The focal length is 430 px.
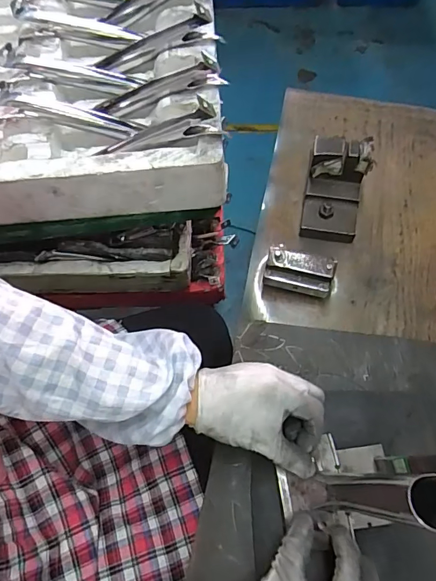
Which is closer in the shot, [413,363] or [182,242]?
[413,363]

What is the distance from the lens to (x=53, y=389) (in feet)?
1.122

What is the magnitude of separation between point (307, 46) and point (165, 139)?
152.1cm

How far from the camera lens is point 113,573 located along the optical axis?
40.2cm

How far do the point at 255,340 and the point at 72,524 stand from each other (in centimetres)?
25.3

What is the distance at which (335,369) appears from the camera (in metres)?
0.442

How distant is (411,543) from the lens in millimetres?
371

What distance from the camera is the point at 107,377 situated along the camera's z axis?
1.147ft

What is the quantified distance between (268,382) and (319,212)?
0.225 m

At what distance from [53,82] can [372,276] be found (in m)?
0.417

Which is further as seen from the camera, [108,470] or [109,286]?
[109,286]

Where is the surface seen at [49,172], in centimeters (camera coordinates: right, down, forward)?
(-16.8, -11.7, 42.4)

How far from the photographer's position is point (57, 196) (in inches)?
17.84

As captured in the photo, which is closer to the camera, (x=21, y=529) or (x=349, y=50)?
(x=21, y=529)

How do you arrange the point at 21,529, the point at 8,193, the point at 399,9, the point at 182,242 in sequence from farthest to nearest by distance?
the point at 399,9
the point at 182,242
the point at 8,193
the point at 21,529

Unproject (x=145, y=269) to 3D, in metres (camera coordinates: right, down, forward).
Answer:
(-0.107, -0.031, 0.631)

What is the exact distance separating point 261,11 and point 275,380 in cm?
187.1

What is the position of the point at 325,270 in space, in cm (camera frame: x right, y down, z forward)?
(11.0, -2.0, 43.4)

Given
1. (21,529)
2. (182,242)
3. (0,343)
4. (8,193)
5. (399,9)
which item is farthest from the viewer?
(399,9)

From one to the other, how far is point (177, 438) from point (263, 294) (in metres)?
0.189

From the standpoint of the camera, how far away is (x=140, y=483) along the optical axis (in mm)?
462

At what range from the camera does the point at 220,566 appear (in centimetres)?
37.8

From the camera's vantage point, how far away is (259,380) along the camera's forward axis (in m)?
0.360
